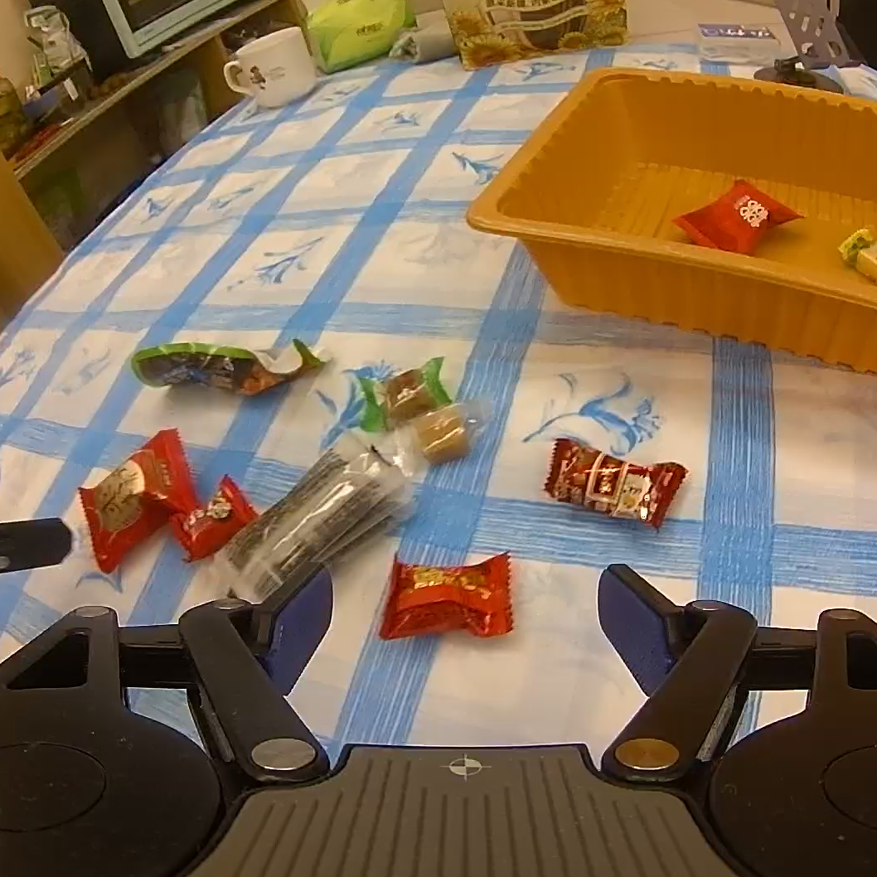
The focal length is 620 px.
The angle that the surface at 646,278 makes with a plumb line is 17°.
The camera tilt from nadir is 40°.
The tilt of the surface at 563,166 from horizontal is 73°.
